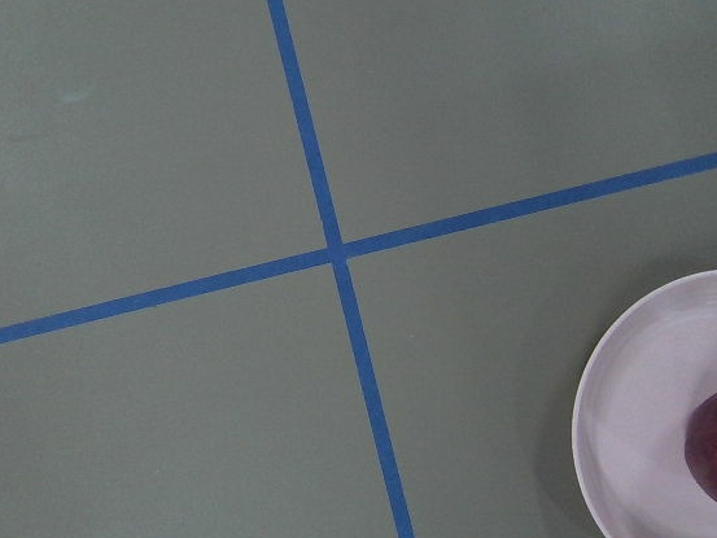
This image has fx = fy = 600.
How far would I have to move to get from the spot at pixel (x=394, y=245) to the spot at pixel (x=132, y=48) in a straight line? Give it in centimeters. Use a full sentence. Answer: A string stretched from the spot at pixel (x=394, y=245) to the spot at pixel (x=132, y=48) would measure 21.8cm.
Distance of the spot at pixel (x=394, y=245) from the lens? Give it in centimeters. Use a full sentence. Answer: Along the camera's viewing axis, the spot at pixel (x=394, y=245) is 39.3cm out.
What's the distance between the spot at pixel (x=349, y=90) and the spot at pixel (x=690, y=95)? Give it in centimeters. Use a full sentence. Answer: The distance separating the spot at pixel (x=349, y=90) and the spot at pixel (x=690, y=95) is roughly 22.4cm.
